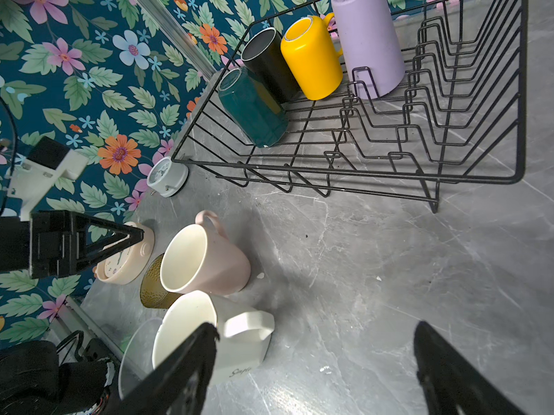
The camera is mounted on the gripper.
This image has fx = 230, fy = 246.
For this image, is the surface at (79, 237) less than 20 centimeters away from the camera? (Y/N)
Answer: N
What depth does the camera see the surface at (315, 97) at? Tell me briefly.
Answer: Close to 41.3 centimeters.
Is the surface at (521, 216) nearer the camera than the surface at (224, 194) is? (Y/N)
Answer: Y
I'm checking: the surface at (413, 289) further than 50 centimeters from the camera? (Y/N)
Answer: N
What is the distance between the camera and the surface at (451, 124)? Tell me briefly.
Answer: Maybe 28.5 centimeters.
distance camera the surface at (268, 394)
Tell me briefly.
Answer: Roughly 29.1 centimeters from the viewpoint.
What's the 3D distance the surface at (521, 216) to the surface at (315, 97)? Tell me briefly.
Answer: Just about 33.9 centimeters.
